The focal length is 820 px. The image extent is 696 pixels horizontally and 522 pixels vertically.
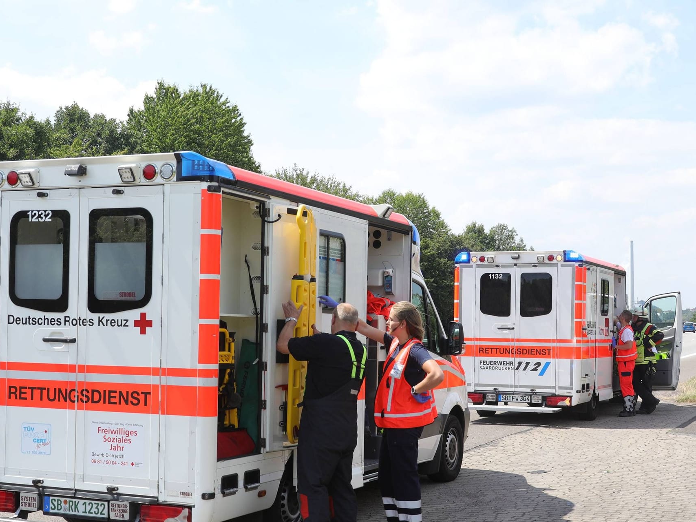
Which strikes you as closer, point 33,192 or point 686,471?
point 33,192

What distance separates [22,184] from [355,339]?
253 cm

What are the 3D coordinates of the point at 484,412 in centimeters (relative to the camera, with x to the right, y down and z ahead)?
(256, 283, 1523)

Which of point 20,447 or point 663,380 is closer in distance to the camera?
point 20,447

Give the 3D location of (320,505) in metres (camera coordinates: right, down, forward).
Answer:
(-0.19, 1.66, 5.54)

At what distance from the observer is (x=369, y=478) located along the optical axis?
7136 mm

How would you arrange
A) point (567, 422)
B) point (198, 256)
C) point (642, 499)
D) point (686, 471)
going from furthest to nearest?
point (567, 422) → point (686, 471) → point (642, 499) → point (198, 256)

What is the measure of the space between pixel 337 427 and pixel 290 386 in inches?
17.9

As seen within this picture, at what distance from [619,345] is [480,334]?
8.87 ft

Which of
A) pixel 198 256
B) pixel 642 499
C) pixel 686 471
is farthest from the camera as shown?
pixel 686 471

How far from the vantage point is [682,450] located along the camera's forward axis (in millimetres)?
10833

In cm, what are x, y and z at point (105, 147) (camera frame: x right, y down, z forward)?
(-1511, -710, 5094)

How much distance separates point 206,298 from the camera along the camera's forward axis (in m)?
5.03

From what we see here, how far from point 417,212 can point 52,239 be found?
6228cm

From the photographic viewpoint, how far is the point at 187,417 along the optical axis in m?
5.01

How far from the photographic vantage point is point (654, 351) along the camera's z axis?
15.1 metres

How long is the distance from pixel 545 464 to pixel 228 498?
225 inches

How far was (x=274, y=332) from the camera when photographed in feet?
18.7

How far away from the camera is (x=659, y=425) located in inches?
531

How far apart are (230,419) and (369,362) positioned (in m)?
1.96

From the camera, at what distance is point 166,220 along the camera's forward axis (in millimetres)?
5169

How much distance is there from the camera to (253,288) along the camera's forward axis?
5940 mm

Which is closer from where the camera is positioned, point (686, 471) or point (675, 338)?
point (686, 471)
